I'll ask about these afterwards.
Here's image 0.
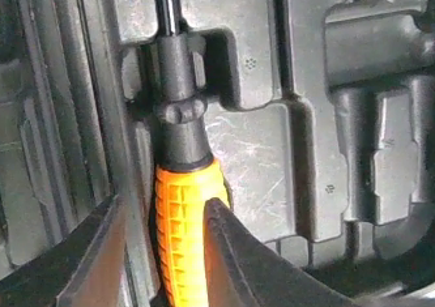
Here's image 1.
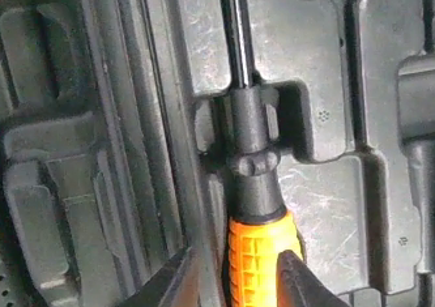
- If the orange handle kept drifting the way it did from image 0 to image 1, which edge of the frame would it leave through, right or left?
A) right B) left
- A)
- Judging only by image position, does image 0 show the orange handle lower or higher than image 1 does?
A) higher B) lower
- A)
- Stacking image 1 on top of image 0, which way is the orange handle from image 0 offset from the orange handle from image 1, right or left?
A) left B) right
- A)
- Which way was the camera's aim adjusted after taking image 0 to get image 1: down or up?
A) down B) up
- B)
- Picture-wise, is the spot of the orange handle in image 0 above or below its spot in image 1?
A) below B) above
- B)
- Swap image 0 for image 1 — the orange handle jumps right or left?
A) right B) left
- A)
